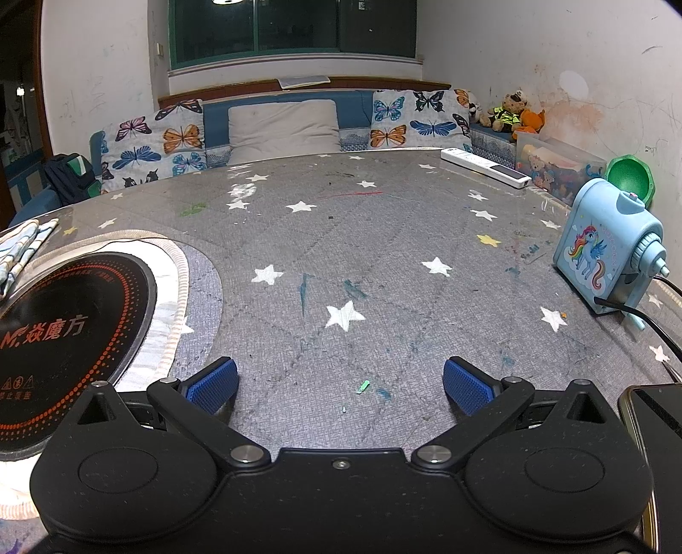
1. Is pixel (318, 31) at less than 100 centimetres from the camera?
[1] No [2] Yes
1
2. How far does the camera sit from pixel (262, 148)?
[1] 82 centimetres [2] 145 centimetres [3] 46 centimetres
2
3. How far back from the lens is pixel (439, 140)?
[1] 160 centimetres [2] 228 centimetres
1
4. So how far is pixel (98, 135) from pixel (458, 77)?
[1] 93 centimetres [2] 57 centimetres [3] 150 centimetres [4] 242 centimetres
4
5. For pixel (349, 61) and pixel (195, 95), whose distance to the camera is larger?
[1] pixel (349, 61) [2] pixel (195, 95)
1
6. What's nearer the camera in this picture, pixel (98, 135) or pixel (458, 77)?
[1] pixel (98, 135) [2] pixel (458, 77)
1
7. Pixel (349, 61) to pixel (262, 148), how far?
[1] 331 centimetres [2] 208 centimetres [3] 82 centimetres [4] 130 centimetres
4
